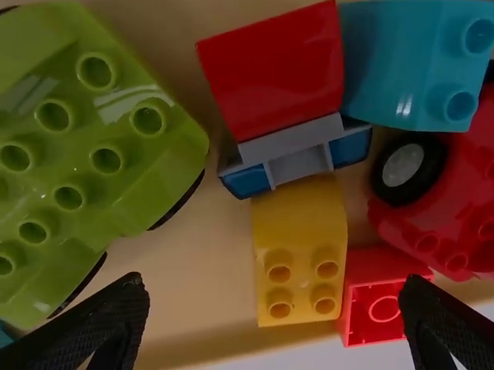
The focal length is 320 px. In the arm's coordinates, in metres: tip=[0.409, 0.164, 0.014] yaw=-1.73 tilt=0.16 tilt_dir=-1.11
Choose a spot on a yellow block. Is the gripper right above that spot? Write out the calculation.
Yellow block: at (299, 250)
Spot straight below the gripper: (267, 264)
Gap right in the image ≈ 0.011 m
Gap up in the image ≈ 0.004 m
Image right, in the arm's axes = (cos(yaw), sin(yaw)) = (cos(-1.73), sin(-1.73)) = (-0.159, -0.987)
Image up, in the arm's axes = (-sin(yaw), cos(yaw)) = (0.987, -0.159)
Move = gap right * image right + gap up * image up = 0.011 * (-0.159, -0.987) + 0.004 * (0.987, -0.159) = (0.002, -0.011) m
New position = tip + move = (0.409, 0.164) + (0.002, -0.011) = (0.411, 0.153) m
Distance to move = sqrt(0.002^2 + (-0.011)^2) = 0.011 m
Lined up (within 0.02 m)? 0.011 < 0.02, so yes
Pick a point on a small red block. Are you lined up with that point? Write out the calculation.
Small red block: at (375, 300)
Spot straight below the gripper: (267, 264)
Gap right in the image ≈ 0.040 m
Gap up in the image ≈ -0.020 m
Image right, in the arm's axes = (cos(yaw), sin(yaw)) = (cos(-1.73), sin(-1.73)) = (-0.159, -0.987)
Image up, in the arm's axes = (-sin(yaw), cos(yaw)) = (0.987, -0.159)
Move = gap right * image right + gap up * image up = 0.040 * (-0.159, -0.987) + (-0.020) * (0.987, -0.159) = (-0.026, -0.036) m
New position = tip + move = (0.409, 0.164) + (-0.026, -0.036) = (0.383, 0.128) m
Distance to move = sqrt((-0.026)^2 + (-0.036)^2) = 0.044 m
Lined up (within 0.02 m)? 0.044 >= 0.02, so no
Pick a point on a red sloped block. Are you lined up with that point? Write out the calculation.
Red sloped block: at (275, 69)
Spot straight below the gripper: (267, 264)
Gap right in the image ≈ 0.001 m
Gap up in the image ≈ 0.062 m
Image right, in the arm's axes = (cos(yaw), sin(yaw)) = (cos(-1.73), sin(-1.73)) = (-0.159, -0.987)
Image up, in the arm's axes = (-sin(yaw), cos(yaw)) = (0.987, -0.159)
Move = gap right * image right + gap up * image up = 0.001 * (-0.159, -0.987) + 0.062 * (0.987, -0.159) = (0.061, -0.011) m
New position = tip + move = (0.409, 0.164) + (0.061, -0.011) = (0.470, 0.153) m
Distance to move = sqrt(0.061^2 + (-0.011)^2) = 0.062 m
Lined up (within 0.02 m)? 0.062 >= 0.02, so no
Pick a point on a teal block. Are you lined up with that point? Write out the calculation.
Teal block: at (420, 61)
Spot straight below the gripper: (267, 264)
Gap right in the image ≈ 0.037 m
Gap up in the image ≈ 0.064 m
Image right, in the arm's axes = (cos(yaw), sin(yaw)) = (cos(-1.73), sin(-1.73)) = (-0.159, -0.987)
Image up, in the arm's axes = (-sin(yaw), cos(yaw)) = (0.987, -0.159)
Move = gap right * image right + gap up * image up = 0.037 * (-0.159, -0.987) + 0.064 * (0.987, -0.159) = (0.057, -0.047) m
New position = tip + move = (0.409, 0.164) + (0.057, -0.047) = (0.466, 0.117) m
Distance to move = sqrt(0.057^2 + (-0.047)^2) = 0.074 m
Lined up (within 0.02 m)? 0.074 >= 0.02, so no
